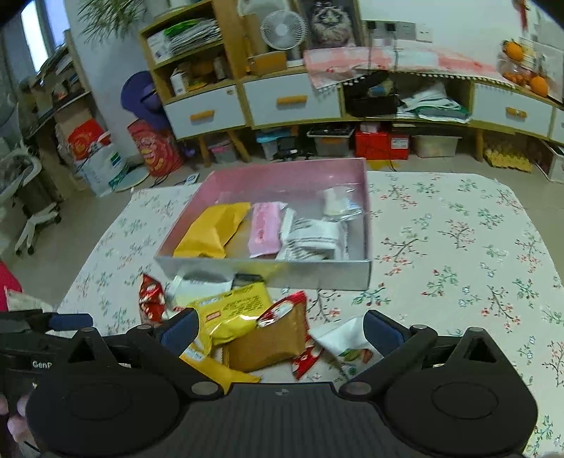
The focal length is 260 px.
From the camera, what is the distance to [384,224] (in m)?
0.322

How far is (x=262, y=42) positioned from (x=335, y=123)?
47.7 centimetres

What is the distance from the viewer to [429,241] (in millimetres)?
287

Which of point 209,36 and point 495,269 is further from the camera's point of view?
point 209,36

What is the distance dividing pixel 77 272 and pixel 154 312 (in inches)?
43.47

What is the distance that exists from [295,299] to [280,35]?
3.502 feet

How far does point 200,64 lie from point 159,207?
36.18 inches

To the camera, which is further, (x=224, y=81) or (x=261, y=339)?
(x=224, y=81)

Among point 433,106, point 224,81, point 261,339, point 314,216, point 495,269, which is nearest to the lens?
point 261,339

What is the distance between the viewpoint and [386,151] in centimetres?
97.8

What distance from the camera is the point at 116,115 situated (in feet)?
4.312

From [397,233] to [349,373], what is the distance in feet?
0.621

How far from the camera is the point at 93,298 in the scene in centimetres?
33.7

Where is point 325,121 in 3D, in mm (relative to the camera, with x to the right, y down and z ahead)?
(169, -510, 946)

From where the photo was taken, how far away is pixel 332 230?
0.853 ft

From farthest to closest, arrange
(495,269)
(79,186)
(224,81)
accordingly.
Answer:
1. (79,186)
2. (224,81)
3. (495,269)

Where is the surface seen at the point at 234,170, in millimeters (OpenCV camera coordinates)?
(-80, -130, 414)

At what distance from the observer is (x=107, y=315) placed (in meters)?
0.307

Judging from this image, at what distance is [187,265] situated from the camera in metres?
0.292

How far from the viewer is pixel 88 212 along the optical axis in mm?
1348

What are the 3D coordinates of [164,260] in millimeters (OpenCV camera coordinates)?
(-145, 14, 297)

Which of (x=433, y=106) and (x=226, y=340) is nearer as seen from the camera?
(x=226, y=340)

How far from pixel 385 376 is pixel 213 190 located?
16.36 inches
